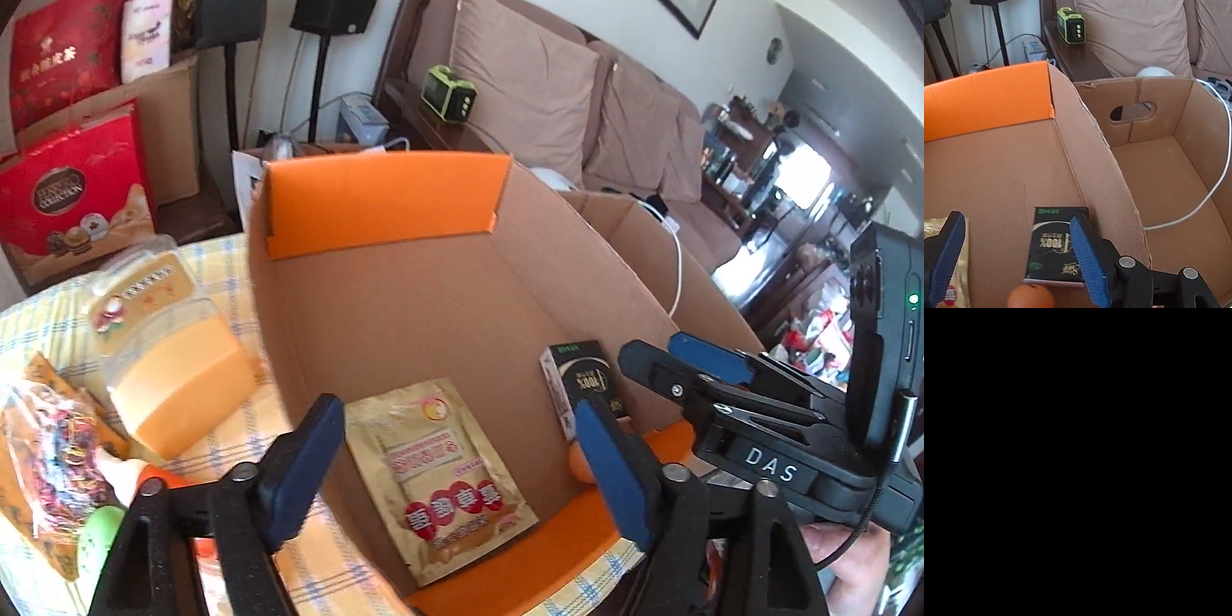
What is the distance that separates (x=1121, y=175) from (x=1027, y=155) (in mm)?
164

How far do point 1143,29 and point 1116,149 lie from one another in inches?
23.12

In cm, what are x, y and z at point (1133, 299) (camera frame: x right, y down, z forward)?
(2.1, 4.6, 6.2)

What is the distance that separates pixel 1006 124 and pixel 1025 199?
0.438ft

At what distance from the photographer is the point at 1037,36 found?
3.156ft

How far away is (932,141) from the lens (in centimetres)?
30.3

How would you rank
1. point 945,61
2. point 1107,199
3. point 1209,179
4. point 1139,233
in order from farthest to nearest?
point 945,61 > point 1209,179 > point 1107,199 > point 1139,233

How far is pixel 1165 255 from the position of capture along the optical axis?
0.291 meters

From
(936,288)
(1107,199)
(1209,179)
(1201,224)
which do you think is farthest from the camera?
(1209,179)

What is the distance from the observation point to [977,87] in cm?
27.7

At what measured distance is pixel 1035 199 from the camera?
0.823 ft

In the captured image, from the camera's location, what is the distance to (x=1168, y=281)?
0.076 meters

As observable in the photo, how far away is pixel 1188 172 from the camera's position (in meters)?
0.399

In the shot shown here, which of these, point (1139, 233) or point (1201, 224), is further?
point (1201, 224)

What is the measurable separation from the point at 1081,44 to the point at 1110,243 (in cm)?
65.0

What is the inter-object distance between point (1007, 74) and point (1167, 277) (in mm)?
285

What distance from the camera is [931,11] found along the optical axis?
52.3cm

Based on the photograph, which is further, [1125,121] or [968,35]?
[968,35]

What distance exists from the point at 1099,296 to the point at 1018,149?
0.826 ft

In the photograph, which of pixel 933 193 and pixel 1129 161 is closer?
pixel 933 193

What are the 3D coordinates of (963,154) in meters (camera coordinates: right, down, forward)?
(-0.159, 0.001, 0.288)

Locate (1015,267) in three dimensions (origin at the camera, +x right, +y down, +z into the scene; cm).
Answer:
(-5.5, 11.0, 19.5)

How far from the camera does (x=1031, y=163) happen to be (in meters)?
0.286
